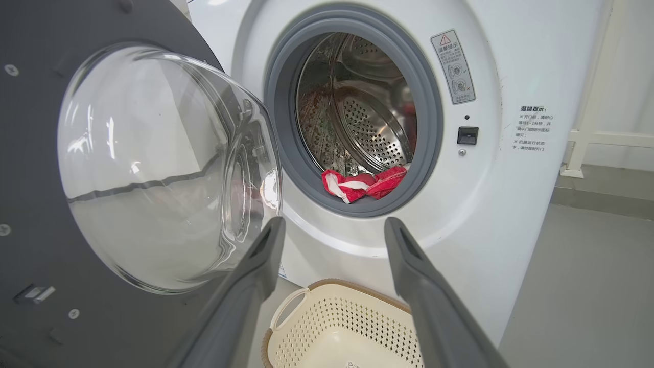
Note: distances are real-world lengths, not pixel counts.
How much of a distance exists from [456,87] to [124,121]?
13.73 inches

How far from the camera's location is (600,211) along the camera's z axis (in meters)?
0.849

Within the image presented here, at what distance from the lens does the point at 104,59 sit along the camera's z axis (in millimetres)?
213

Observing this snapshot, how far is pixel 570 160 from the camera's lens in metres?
0.943

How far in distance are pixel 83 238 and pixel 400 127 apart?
70.7cm

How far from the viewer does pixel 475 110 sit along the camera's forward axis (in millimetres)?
291

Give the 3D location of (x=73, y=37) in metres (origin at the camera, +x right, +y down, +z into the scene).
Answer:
(-0.202, -0.134, 0.188)

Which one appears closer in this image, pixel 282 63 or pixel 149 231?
pixel 149 231

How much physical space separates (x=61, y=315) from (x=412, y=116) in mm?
736

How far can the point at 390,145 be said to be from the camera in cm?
76.1

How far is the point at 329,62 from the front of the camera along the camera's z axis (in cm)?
72.0

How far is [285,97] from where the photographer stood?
49.4cm

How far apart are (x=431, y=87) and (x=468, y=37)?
62mm

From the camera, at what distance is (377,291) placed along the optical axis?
0.522 meters

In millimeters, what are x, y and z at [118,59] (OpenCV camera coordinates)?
(-192, -135, 223)

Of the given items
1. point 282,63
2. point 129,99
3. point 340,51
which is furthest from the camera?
point 340,51

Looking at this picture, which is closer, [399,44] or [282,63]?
[399,44]
